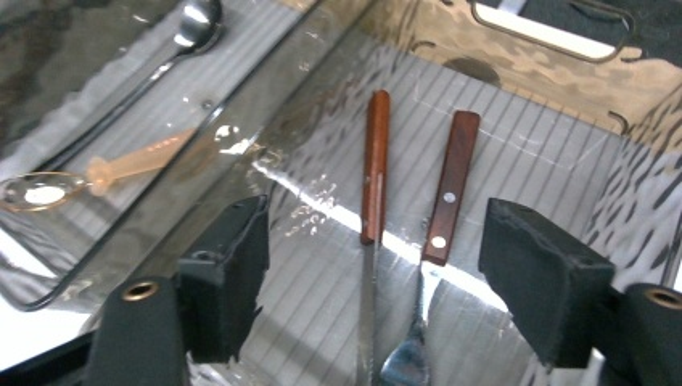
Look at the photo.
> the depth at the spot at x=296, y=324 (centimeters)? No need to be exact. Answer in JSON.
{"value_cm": 18}
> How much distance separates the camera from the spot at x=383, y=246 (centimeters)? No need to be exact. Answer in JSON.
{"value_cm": 19}
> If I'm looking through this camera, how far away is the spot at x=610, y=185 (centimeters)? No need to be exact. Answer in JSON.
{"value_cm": 19}
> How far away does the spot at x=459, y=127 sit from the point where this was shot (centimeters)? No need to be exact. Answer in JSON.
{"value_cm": 21}
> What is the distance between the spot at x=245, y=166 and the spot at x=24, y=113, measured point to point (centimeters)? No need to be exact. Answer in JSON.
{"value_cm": 21}
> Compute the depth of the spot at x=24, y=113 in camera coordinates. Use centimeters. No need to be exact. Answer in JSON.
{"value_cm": 24}
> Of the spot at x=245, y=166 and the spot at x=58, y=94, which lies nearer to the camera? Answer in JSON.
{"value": "spot at x=245, y=166"}
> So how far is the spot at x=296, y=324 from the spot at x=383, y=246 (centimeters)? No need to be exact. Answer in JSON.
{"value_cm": 6}
